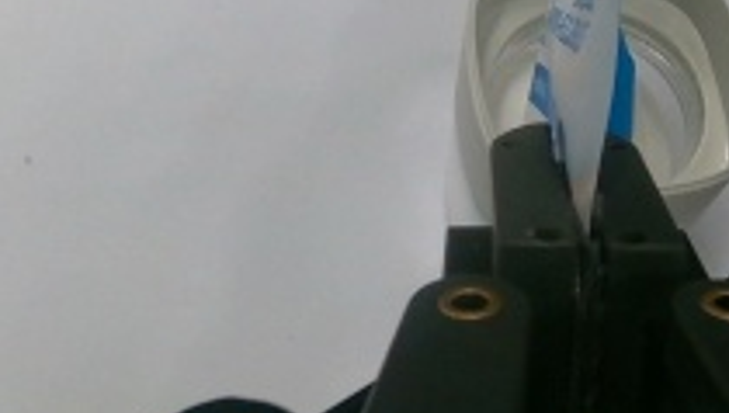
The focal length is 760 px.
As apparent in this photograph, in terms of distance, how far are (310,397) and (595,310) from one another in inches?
7.50

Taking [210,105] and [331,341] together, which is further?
[210,105]

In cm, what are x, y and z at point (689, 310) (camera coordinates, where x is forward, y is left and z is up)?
(7.2, -3.3, -1.1)

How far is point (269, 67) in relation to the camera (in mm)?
311

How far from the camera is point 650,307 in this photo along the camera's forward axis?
80 mm

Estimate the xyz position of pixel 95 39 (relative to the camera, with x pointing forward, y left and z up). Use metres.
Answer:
(0.321, 0.103, 0.066)

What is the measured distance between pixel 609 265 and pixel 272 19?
261 mm

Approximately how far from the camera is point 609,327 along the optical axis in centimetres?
8.2

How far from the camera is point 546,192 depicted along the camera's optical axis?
0.097m

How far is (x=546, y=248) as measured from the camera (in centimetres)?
8.4

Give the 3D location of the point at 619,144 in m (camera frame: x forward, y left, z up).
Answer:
(0.111, -0.039, 0.010)

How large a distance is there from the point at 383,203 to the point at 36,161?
12.7 cm

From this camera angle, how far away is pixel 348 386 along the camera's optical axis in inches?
10.34

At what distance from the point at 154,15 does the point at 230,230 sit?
10.0 cm

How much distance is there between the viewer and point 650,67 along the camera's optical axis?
0.716 feet

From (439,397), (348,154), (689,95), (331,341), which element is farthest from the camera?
(348,154)

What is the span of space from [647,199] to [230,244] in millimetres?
211

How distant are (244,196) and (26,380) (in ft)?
0.303

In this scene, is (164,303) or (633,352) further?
(164,303)

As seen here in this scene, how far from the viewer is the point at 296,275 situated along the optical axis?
27.9cm

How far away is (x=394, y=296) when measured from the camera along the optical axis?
273 millimetres

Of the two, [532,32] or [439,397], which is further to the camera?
[532,32]

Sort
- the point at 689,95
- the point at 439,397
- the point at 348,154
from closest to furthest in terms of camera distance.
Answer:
1. the point at 439,397
2. the point at 689,95
3. the point at 348,154
